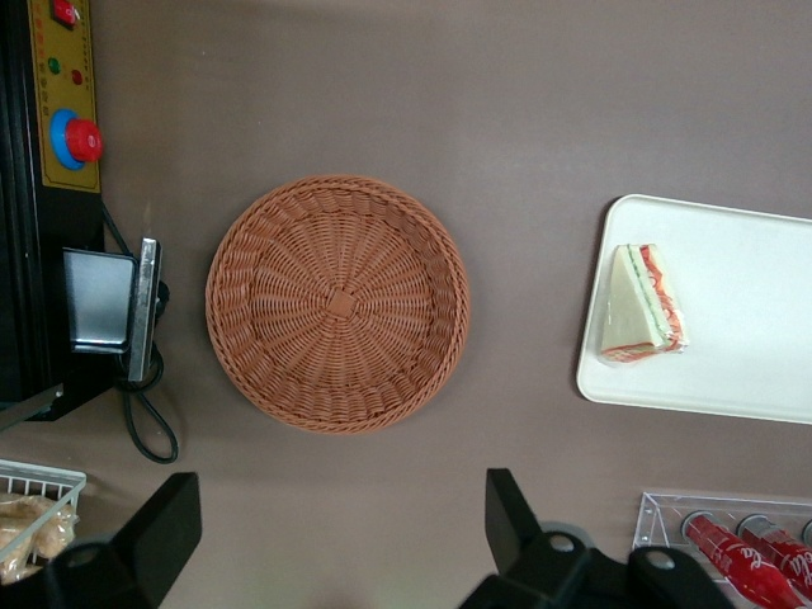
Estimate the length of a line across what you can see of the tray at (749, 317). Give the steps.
True span ≈ 27.0 cm
Edges: (692, 411), (713, 205)
Span in the image = sqrt((713 - 692)^2 + (411 - 205)^2) = 207 px
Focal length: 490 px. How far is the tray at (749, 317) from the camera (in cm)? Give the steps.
Distance from the camera = focal length * true span / span in the image = 490 * 27.0 / 207 = 63.9 cm
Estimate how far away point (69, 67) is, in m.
0.483
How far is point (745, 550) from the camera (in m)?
0.595
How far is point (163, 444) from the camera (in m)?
0.621
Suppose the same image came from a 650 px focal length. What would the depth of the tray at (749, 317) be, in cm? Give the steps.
Distance from the camera = focal length * true span / span in the image = 650 * 27.0 / 207 = 84.8 cm
